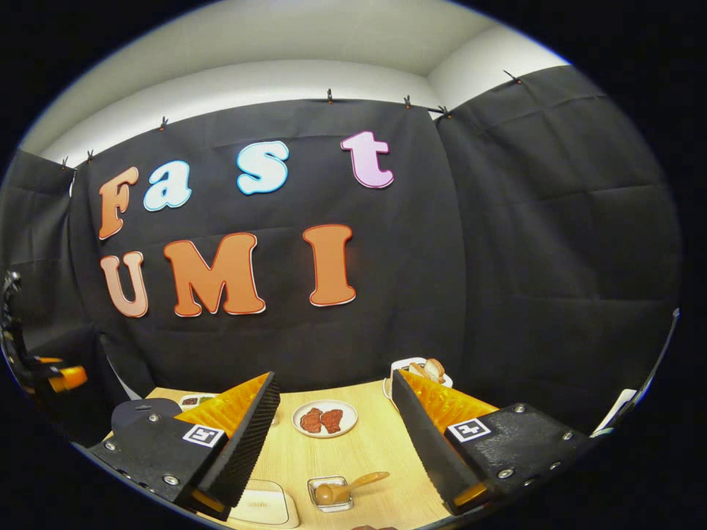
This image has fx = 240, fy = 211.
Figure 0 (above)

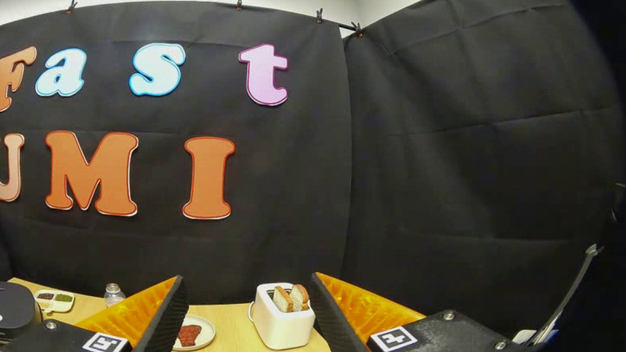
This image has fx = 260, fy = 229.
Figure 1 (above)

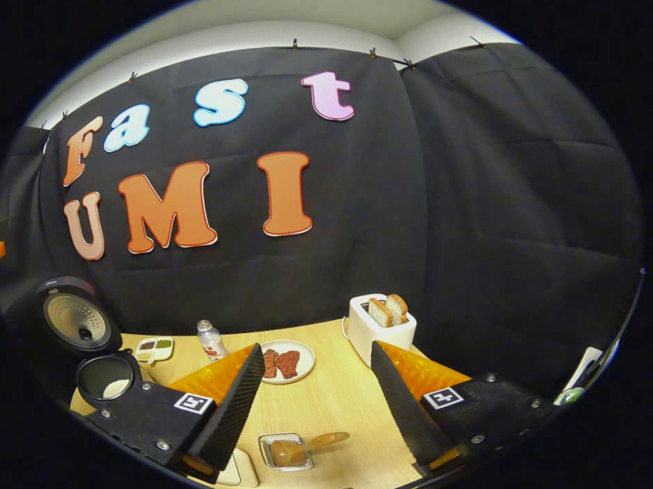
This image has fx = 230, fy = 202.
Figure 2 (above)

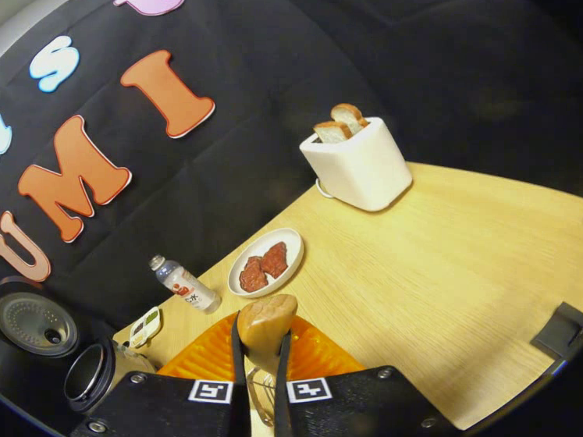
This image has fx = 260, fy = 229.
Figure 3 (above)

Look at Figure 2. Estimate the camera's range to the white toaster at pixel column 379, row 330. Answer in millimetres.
458 mm
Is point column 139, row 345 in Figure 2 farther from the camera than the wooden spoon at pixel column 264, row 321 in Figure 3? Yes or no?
yes
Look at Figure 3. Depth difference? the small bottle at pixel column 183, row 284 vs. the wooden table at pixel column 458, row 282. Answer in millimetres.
232 mm
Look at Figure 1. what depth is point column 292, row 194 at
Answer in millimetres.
936 mm
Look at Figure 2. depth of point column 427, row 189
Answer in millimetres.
834 mm
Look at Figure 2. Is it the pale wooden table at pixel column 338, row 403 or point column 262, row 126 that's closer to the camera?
the pale wooden table at pixel column 338, row 403
